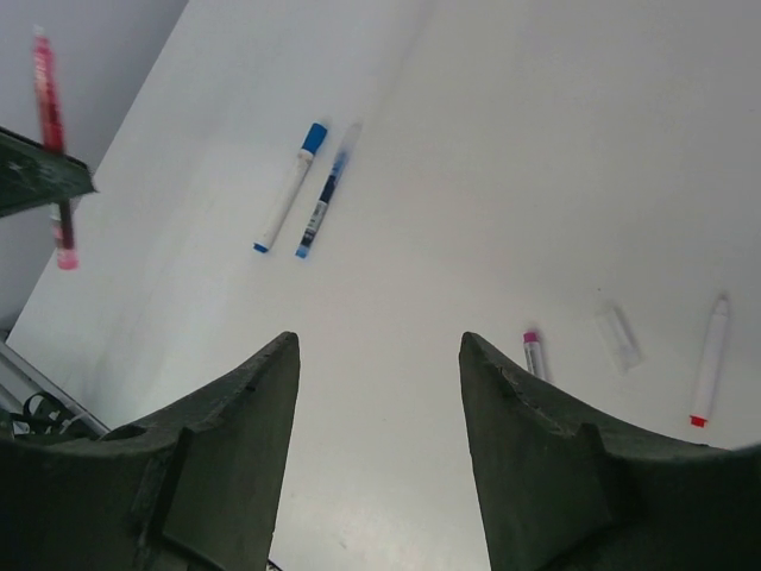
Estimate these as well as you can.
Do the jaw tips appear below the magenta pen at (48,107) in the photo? yes
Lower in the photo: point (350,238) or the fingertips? the fingertips
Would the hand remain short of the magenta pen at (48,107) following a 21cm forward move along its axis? no
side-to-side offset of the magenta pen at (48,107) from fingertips 15.9cm left
